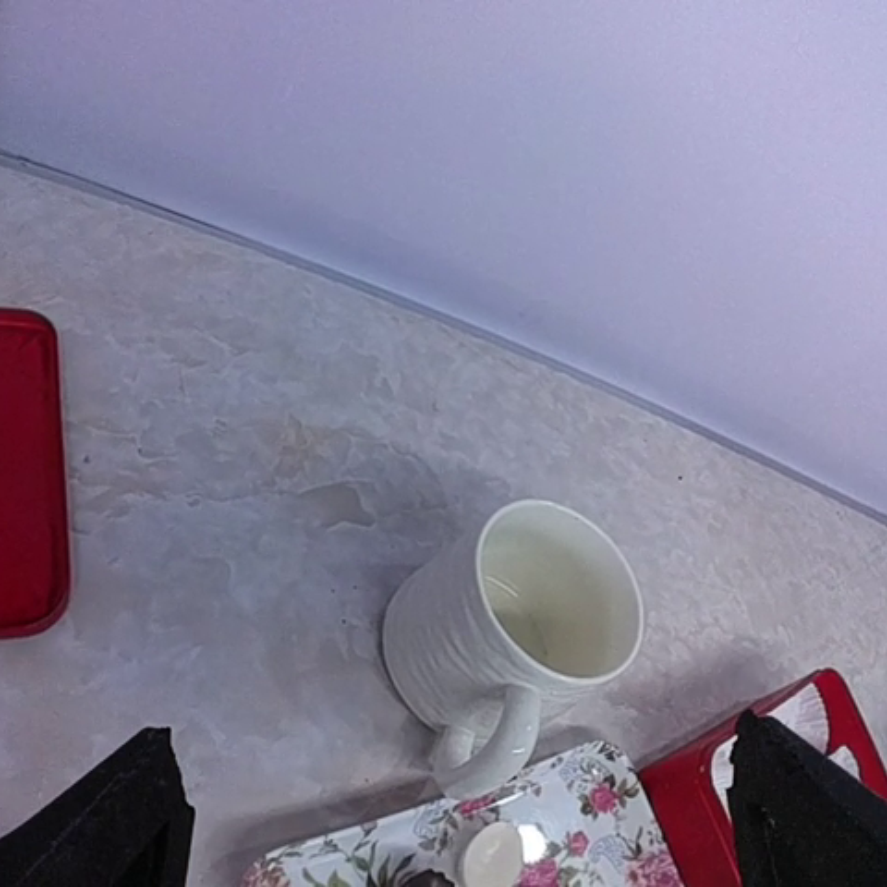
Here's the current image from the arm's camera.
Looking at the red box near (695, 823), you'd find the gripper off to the left in this shot.
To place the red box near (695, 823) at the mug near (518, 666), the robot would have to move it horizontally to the left in the image.
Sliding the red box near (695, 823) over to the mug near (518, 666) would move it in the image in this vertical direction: up.
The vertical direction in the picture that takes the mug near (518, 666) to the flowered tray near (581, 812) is down.
